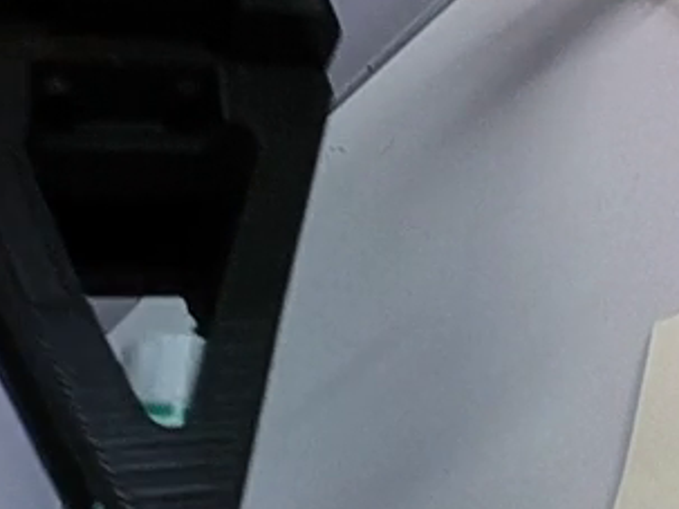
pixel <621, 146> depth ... 0.469 metres
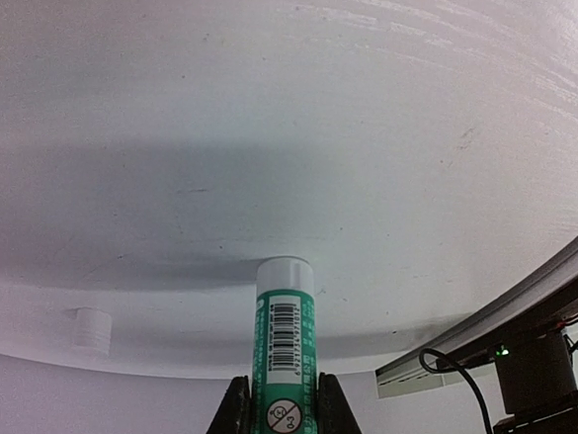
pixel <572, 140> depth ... 0.074 metres
